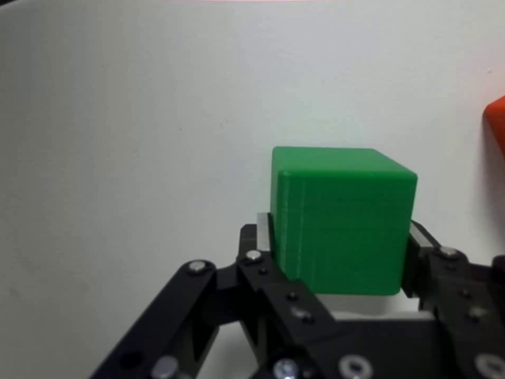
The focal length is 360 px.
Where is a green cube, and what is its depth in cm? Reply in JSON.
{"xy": [342, 188], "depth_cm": 13.2}
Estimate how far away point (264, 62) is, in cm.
16.5
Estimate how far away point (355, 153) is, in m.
0.16
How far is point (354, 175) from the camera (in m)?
0.13
